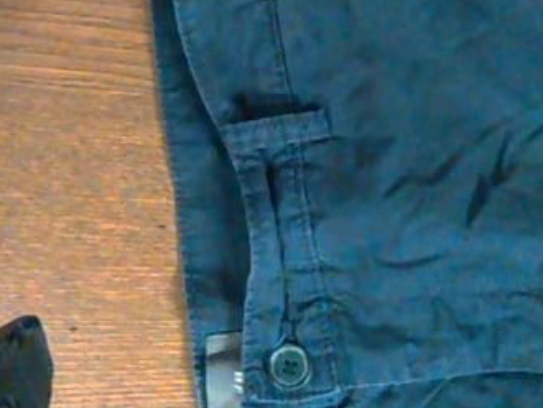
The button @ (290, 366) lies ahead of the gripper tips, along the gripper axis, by 81 mm.
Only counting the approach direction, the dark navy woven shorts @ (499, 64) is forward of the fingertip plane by 167 mm.
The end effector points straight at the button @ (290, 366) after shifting 8 mm left and 95 mm down.
